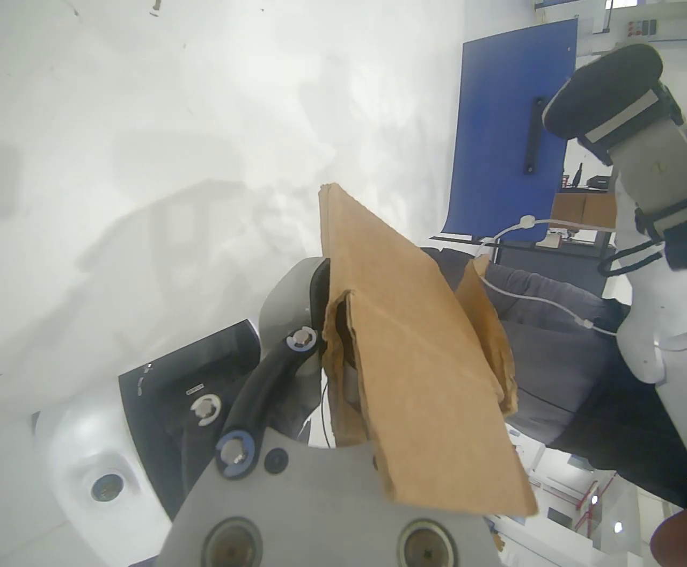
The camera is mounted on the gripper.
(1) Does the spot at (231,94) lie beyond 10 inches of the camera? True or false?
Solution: False
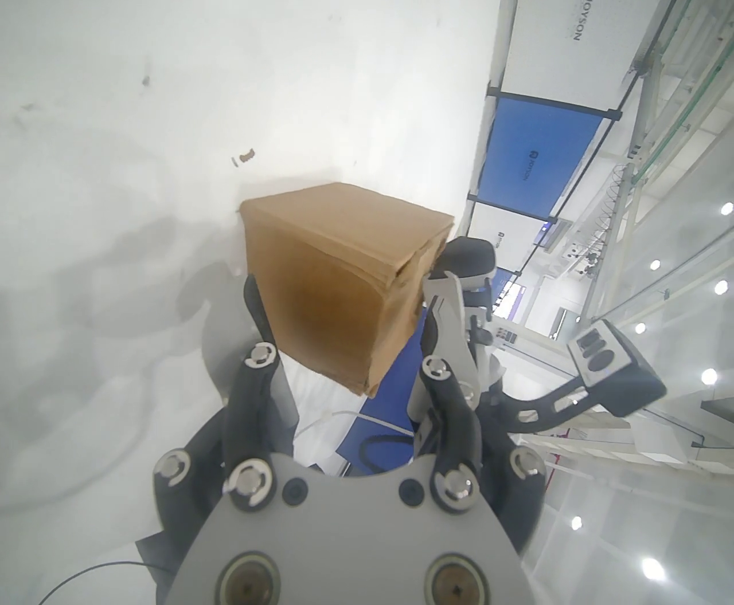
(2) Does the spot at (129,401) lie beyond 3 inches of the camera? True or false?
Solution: True
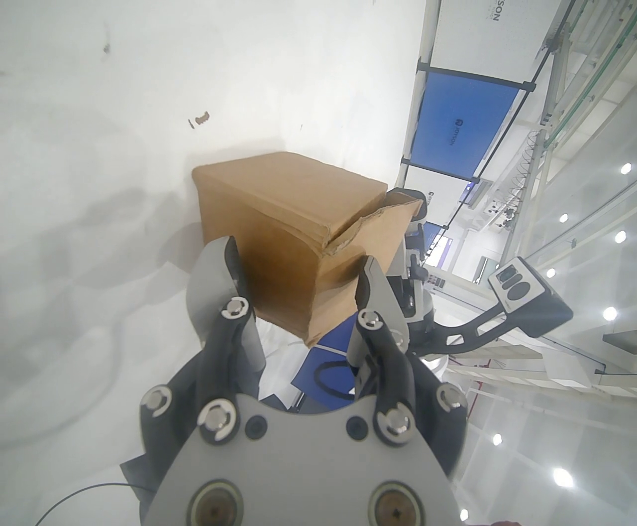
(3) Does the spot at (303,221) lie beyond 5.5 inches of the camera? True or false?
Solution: False
